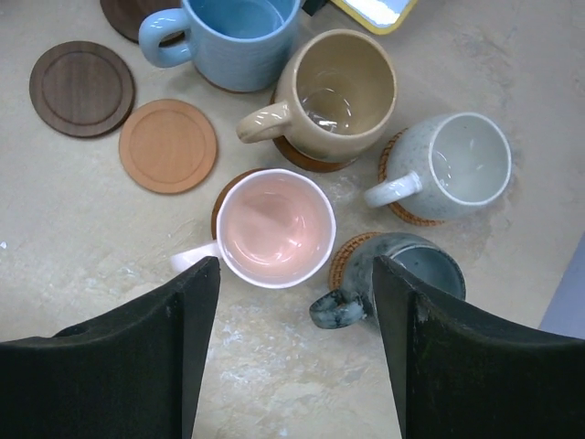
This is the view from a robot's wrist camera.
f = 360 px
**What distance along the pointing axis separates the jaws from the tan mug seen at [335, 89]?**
23.2 cm

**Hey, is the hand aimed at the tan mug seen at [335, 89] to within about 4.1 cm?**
no

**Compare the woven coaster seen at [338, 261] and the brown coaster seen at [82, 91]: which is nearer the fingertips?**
the woven coaster

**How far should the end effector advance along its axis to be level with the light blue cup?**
19.2 cm

